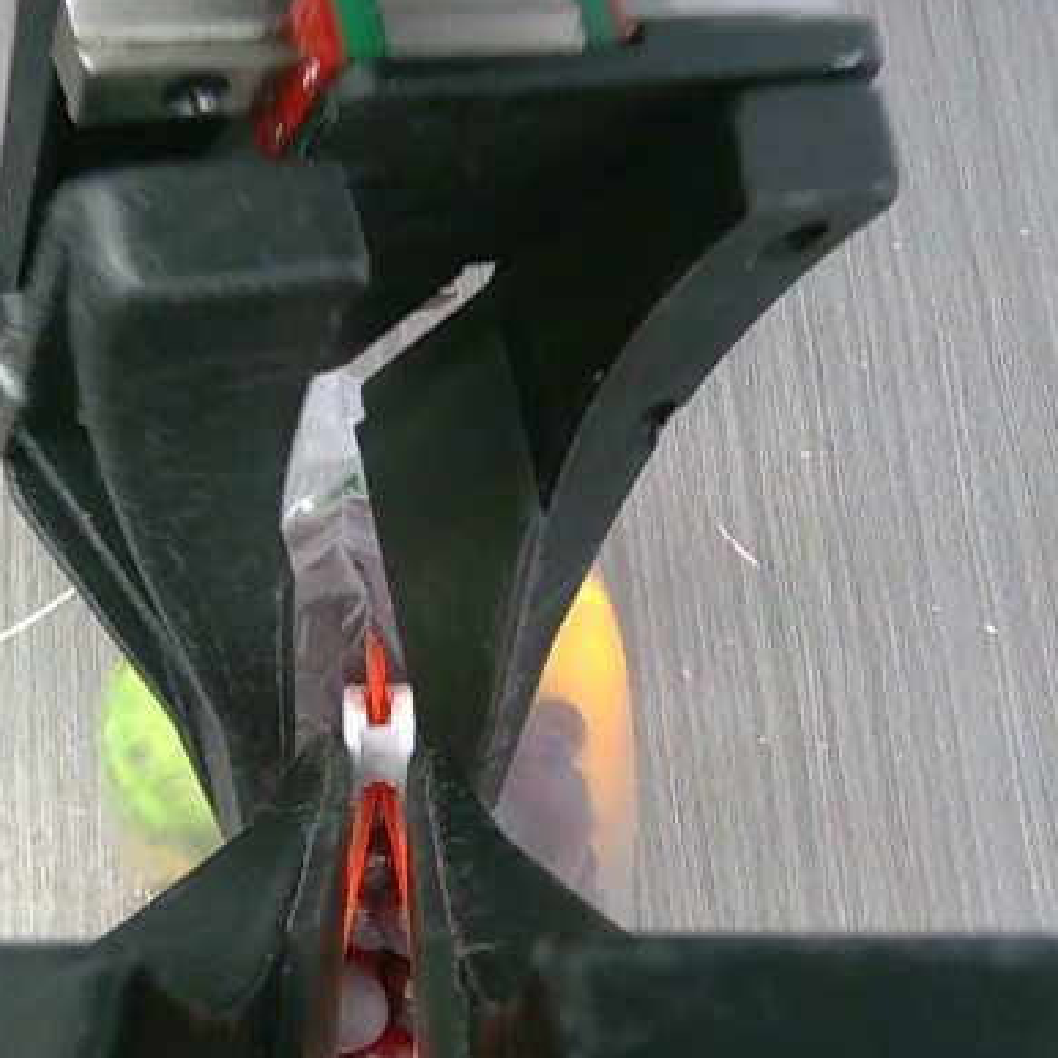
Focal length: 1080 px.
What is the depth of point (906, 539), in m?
0.47
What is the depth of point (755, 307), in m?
0.12
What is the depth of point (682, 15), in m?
0.10
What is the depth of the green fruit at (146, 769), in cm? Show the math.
True size ≈ 5.0 cm
Endpoints: (110, 682), (182, 854)
Apparent size = √((182 - 110)² + (854 - 682)²) = 186 px
Depth = focal length · true size / apparent size = 1080 · 5.0 / 186 = 29.0 cm
